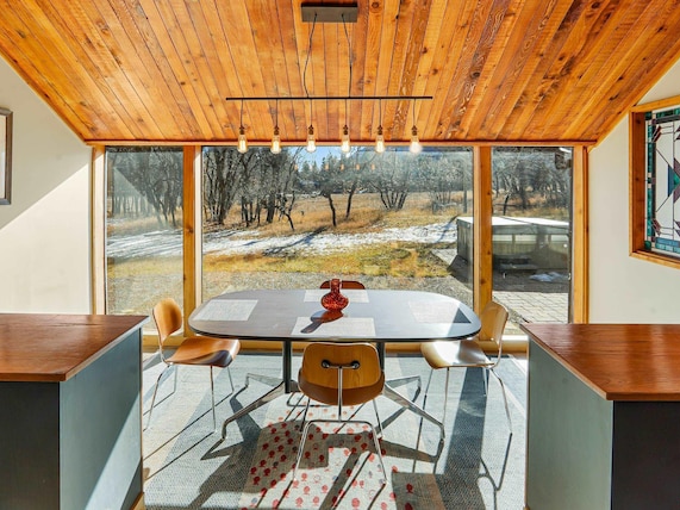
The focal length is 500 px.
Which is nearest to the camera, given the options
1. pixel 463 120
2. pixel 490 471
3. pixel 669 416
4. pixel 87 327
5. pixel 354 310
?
pixel 669 416

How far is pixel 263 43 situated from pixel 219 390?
7.77 feet

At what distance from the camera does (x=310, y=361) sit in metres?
2.43

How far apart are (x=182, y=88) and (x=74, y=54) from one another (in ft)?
2.27

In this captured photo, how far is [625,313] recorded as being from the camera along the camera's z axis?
149 inches

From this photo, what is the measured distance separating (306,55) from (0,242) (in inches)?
93.0

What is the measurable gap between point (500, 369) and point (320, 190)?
2.18 meters

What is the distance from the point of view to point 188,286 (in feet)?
14.9

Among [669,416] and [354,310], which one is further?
[354,310]

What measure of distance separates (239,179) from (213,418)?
233 centimetres

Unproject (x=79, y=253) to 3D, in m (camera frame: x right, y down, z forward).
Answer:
(-2.22, -0.02, 4.24)

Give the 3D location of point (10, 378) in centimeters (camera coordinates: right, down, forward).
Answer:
(-104, 39, 157)

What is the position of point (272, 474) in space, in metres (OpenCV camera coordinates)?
(-0.34, 1.10, 2.51)

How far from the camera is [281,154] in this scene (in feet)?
15.0

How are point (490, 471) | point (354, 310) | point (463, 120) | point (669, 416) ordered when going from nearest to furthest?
point (669, 416) < point (490, 471) < point (354, 310) < point (463, 120)

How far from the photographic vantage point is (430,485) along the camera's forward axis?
7.98 ft

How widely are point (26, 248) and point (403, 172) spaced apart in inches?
121

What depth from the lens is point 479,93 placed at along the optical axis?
359cm

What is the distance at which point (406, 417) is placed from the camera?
10.4 feet

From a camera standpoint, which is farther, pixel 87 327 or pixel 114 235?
pixel 114 235

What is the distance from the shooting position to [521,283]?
4577 mm

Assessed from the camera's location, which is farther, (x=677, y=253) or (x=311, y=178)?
(x=311, y=178)

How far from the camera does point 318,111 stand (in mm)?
3873
